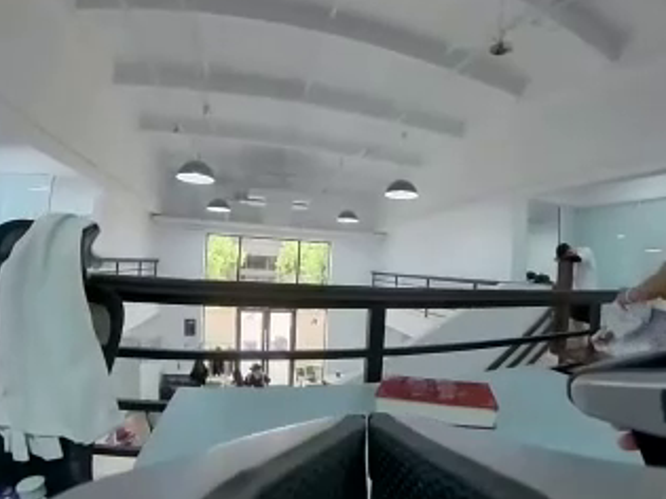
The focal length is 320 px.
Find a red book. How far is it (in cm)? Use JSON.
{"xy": [434, 400], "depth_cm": 67.9}
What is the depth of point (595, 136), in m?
3.269
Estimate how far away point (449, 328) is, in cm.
314.2
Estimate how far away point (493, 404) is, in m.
0.644
